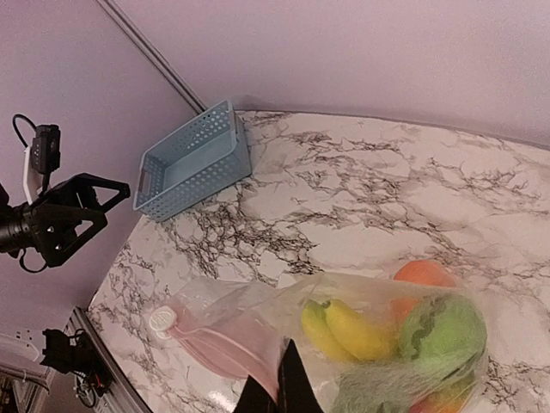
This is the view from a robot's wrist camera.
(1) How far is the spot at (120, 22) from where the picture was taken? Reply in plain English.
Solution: Close to 639 mm.
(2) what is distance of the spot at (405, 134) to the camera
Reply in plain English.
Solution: The depth is 490 mm.
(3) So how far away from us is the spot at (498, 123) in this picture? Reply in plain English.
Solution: I'd estimate 385 mm.
